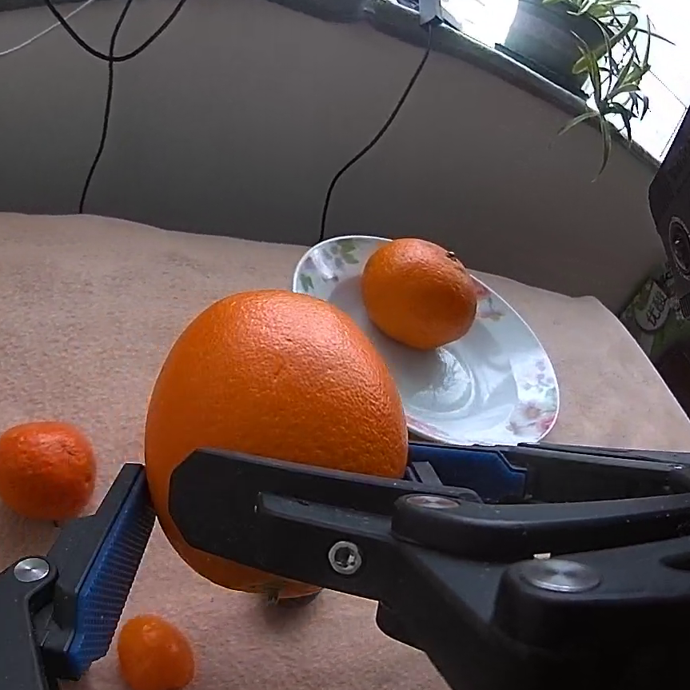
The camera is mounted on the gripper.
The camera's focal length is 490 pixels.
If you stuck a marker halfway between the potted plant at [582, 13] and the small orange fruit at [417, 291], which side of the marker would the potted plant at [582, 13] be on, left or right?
right
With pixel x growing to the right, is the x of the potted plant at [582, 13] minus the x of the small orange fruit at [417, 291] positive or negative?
positive
